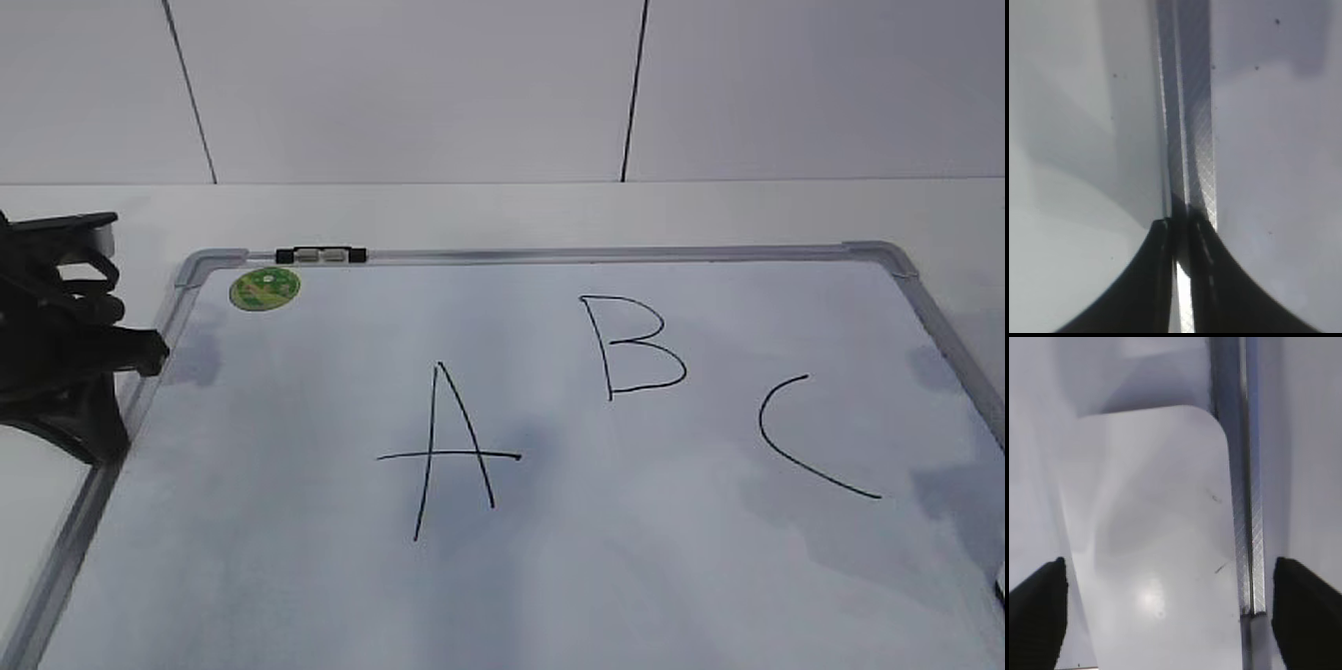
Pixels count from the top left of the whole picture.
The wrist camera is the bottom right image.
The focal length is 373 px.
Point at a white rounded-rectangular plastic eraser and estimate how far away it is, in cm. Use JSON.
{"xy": [1158, 558], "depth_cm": 13.9}
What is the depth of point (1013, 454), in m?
0.159
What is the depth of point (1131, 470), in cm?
13.2
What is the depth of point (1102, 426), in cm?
13.0
